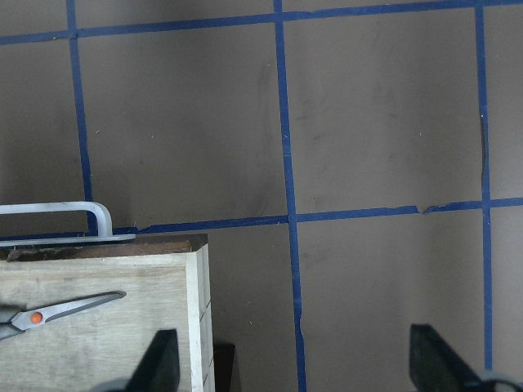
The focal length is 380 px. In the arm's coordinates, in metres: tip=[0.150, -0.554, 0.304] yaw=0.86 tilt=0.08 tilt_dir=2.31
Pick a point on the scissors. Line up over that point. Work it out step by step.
Scissors: pixel (17, 320)
Spot straight below the gripper: (273, 239)
Error right in the picture ≈ -0.239 m
Error up in the picture ≈ -0.054 m
Picture right, in the arm's axes = (cos(yaw), sin(yaw)) = (cos(0.86), sin(0.86)) = (0.652, 0.758)
Picture up, in the arm's axes = (-sin(yaw), cos(yaw)) = (-0.758, 0.652)
Move = error right × picture right + error up × picture up = -0.239 × (0.652, 0.758) + (-0.054) × (-0.758, 0.652) = (-0.115, -0.216) m
Target = tip + move = (0.150, -0.554) + (-0.115, -0.216) = (0.035, -0.770) m
Length of the move = √((-0.115)² + (-0.216)²) = 0.245 m
Already lined up (within 0.02 m)? 0.245 ≥ 0.02, so no
